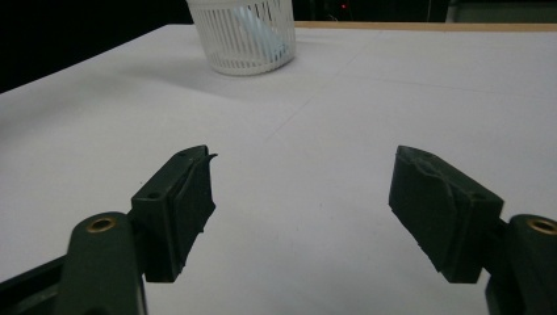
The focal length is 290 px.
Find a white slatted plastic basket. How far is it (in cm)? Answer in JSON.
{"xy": [245, 26], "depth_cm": 31.3}
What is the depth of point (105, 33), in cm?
74.0
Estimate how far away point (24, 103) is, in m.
0.414
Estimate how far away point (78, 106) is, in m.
0.374
